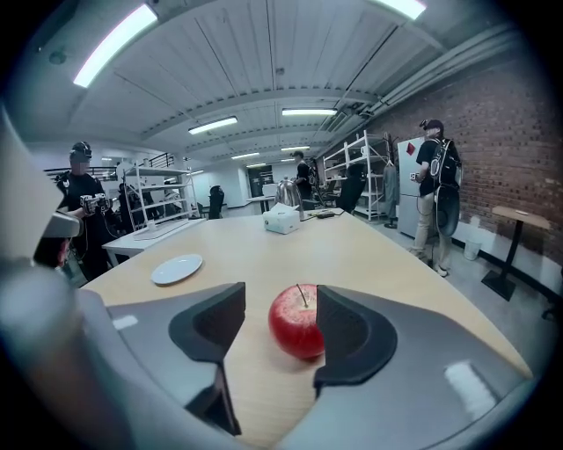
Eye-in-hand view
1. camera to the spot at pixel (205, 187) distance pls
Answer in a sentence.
It's roughly 5.06m from the lens.
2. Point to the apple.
(297, 321)
